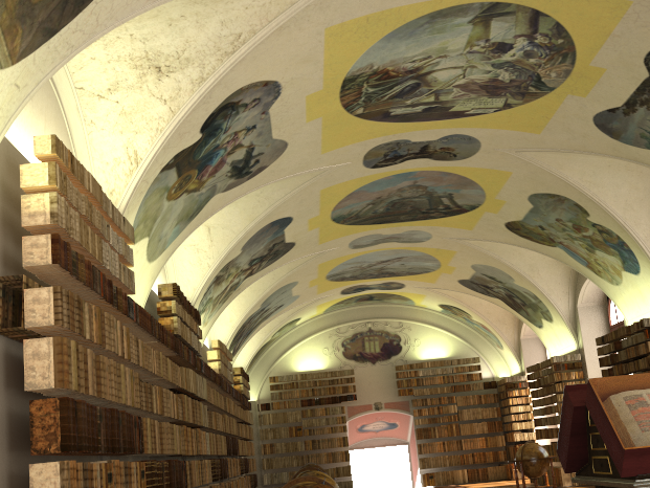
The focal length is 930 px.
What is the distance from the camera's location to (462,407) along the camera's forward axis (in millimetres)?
37427

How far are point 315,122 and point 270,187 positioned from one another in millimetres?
3350

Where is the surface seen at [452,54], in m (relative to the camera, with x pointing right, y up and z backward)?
(2.00, 2.96, -14.59)

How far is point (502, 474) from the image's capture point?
3560 centimetres

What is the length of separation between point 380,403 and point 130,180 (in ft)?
86.3

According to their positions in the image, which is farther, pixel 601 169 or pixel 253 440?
pixel 253 440

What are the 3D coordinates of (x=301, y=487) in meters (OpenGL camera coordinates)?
(-0.18, -1.86, -7.08)

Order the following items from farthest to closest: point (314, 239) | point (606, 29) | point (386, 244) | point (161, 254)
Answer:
point (386, 244) → point (314, 239) → point (161, 254) → point (606, 29)

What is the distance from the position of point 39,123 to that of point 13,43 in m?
2.96

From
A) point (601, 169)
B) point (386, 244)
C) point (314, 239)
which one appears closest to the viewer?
point (601, 169)

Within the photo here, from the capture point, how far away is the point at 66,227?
883cm

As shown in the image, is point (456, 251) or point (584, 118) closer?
point (584, 118)

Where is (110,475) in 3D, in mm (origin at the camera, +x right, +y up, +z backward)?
(-2267, -2449, -9757)

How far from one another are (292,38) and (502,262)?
54.6 ft

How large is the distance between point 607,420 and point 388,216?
1748 centimetres

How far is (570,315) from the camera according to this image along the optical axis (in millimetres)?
28486

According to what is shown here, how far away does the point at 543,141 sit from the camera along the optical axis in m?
18.3

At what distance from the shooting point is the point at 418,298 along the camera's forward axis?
36.7m

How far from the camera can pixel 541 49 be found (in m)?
14.5

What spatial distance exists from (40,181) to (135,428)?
4.00 meters

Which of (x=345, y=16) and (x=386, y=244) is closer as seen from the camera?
(x=345, y=16)

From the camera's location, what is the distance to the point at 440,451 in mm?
36236

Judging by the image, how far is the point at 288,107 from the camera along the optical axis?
14690 millimetres
